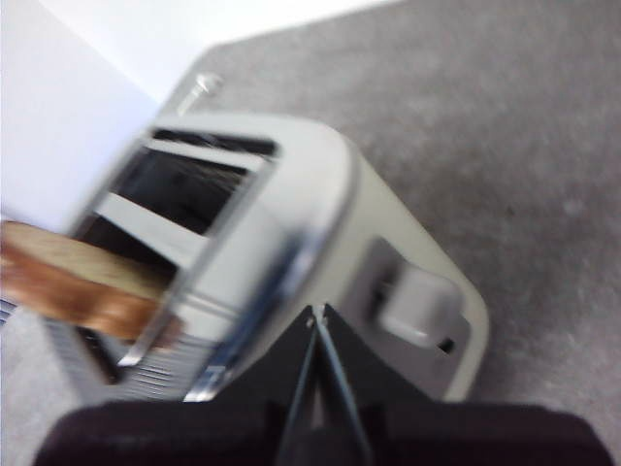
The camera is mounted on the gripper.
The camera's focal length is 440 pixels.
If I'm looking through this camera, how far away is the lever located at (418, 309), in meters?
0.163 m
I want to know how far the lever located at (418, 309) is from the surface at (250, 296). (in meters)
0.062 m
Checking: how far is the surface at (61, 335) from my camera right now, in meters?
0.229 m
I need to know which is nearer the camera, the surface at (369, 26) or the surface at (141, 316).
the surface at (141, 316)
